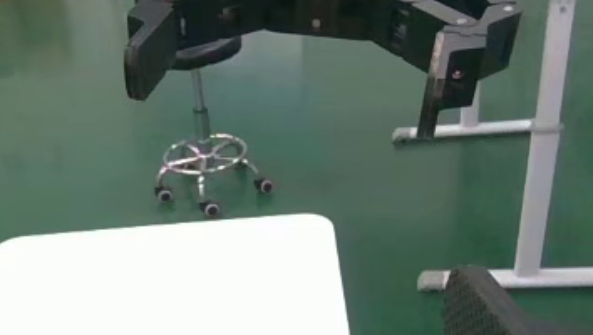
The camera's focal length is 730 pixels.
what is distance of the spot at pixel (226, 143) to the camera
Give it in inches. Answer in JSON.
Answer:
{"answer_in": 104.4}
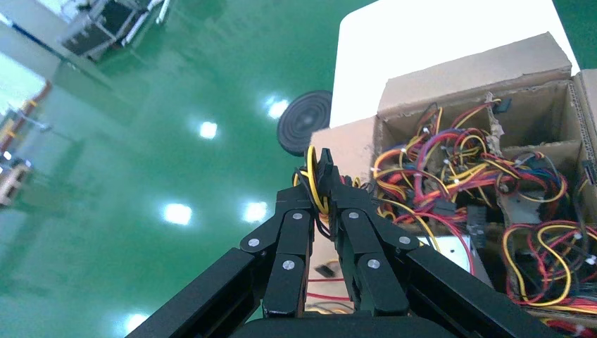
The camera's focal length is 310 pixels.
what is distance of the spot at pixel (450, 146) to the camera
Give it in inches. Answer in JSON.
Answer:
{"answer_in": 16.6}
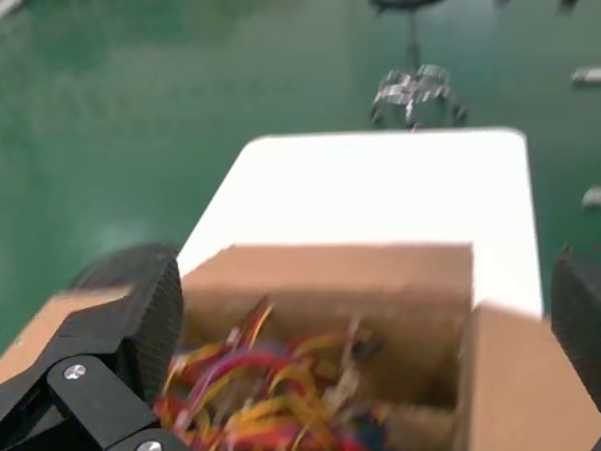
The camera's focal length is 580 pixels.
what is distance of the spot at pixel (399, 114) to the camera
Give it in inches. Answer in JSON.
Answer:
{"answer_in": 97.1}
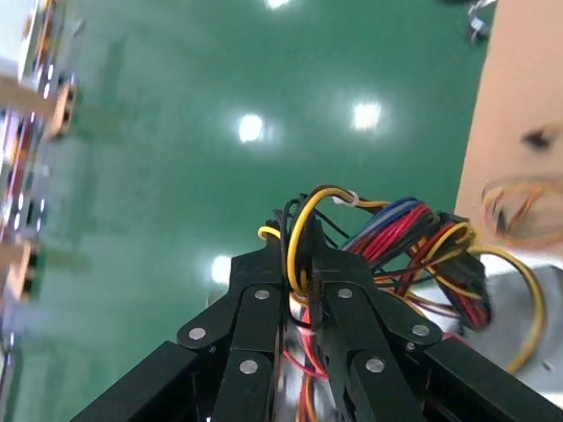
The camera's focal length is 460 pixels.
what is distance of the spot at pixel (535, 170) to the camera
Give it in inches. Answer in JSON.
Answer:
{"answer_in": 19.3}
